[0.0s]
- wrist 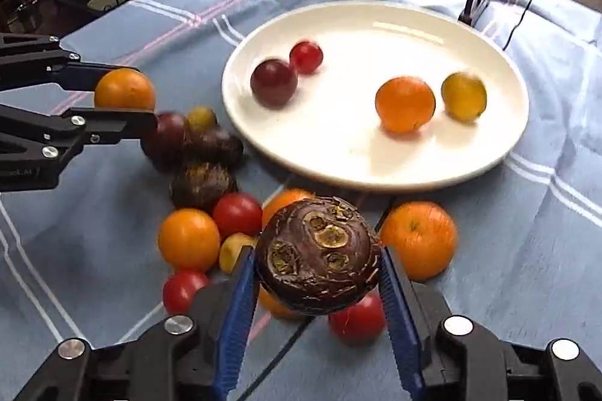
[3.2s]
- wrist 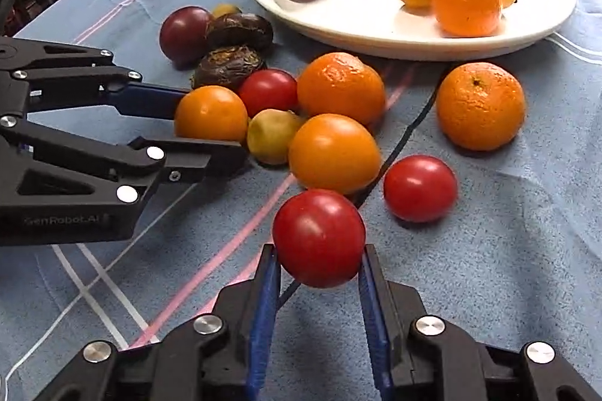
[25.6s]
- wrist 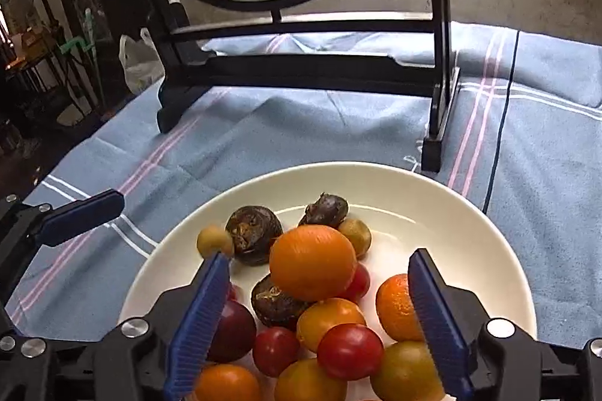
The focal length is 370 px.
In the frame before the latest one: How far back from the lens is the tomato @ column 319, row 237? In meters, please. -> It's about 0.108 metres away.
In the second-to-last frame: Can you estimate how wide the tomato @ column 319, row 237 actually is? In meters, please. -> roughly 0.030 metres
